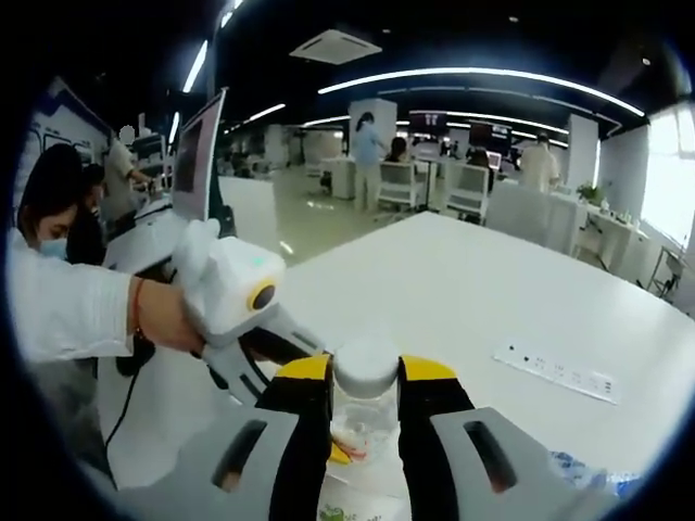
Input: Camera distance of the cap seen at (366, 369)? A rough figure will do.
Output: About 0.1 m.
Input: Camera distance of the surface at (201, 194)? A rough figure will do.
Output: About 0.3 m.
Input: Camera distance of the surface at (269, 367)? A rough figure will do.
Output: About 0.3 m.
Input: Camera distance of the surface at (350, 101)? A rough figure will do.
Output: About 4.6 m.
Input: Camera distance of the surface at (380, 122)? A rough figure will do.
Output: About 4.6 m.
